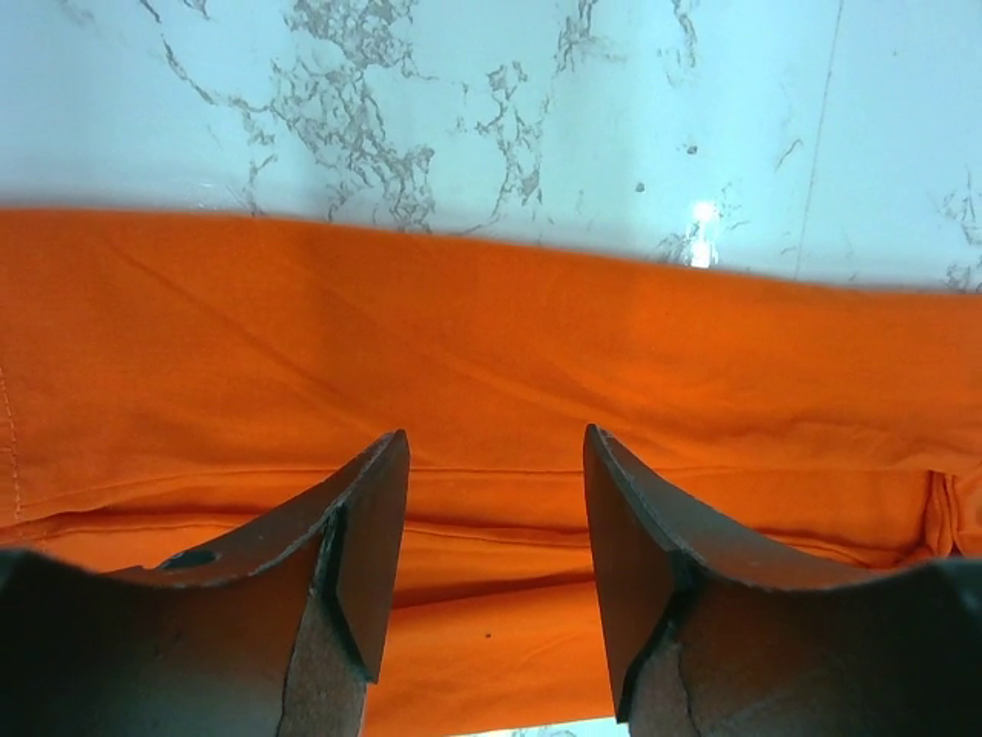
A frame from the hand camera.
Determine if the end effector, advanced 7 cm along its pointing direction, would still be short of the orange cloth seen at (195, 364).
no

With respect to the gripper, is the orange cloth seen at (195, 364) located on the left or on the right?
left

